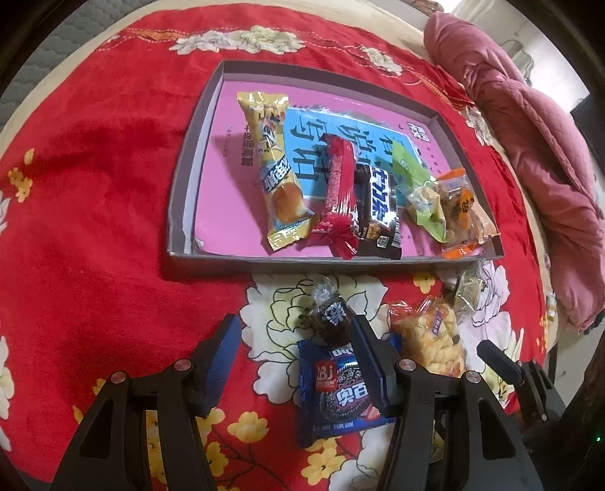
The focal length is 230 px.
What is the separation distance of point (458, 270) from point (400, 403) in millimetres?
159

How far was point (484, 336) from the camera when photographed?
0.577 ft

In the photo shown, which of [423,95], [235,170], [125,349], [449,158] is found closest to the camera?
[125,349]

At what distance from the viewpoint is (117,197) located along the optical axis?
131 millimetres

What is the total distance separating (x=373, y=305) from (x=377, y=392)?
9.1 cm

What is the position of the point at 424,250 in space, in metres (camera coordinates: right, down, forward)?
(0.110, -0.007, 0.183)

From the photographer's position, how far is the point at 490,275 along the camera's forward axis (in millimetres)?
203

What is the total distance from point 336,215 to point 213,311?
0.308 feet

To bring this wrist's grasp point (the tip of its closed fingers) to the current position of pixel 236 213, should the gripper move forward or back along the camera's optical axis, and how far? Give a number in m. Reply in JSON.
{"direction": "forward", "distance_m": 0.019}

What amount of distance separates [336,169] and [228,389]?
0.159 m

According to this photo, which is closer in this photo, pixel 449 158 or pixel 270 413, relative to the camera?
pixel 270 413

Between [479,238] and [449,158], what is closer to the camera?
[479,238]

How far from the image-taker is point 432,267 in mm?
161

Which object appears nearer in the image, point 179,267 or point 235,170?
point 179,267

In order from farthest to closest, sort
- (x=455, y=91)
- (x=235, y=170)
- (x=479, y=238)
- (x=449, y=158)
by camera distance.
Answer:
(x=455, y=91), (x=449, y=158), (x=479, y=238), (x=235, y=170)

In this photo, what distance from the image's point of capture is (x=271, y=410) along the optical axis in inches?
4.63

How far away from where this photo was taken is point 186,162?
0.425 feet

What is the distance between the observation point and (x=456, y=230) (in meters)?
0.173

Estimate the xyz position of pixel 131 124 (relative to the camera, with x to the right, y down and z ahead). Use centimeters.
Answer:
(-14.2, -11.5, 13.7)

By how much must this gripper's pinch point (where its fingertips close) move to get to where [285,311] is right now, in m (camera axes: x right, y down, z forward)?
(-0.007, -0.002, 0.010)

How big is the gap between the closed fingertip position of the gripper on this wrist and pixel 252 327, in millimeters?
27

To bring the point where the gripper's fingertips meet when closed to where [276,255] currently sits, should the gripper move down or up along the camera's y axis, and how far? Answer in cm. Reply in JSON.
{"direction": "up", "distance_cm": 3.7}

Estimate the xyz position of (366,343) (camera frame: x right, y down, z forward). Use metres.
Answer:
(0.030, 0.037, 0.093)

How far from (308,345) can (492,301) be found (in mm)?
218

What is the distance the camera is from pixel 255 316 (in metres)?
0.135

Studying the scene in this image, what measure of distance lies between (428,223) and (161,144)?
0.753 ft

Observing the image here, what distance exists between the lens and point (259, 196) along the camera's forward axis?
0.159 meters
